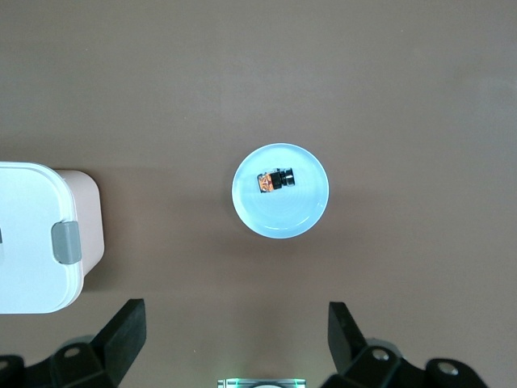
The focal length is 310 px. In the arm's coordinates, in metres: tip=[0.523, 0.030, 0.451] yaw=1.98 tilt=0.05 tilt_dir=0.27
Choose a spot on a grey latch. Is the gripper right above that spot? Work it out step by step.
Grey latch: at (65, 232)
Where the gripper would land: (254, 188)
Offset right in the picture ≈ -0.278 m
Offset up in the picture ≈ -0.043 m
Picture right, in the arm's axes = (cos(yaw), sin(yaw)) = (cos(1.98), sin(1.98)) = (-0.398, 0.917)
Picture up, in the arm's axes = (-sin(yaw), cos(yaw)) = (-0.917, -0.398)
Move = offset right × picture right + offset up × picture up = -0.278 × (-0.398, 0.917) + (-0.043) × (-0.917, -0.398) = (0.150, -0.238) m
Target = tip + move = (0.523, 0.030) + (0.150, -0.238) = (0.673, -0.208) m
Length of the move = √(0.150² + (-0.238)²) = 0.281 m
Lined up (within 0.02 m)? 0.281 ≥ 0.02, so no
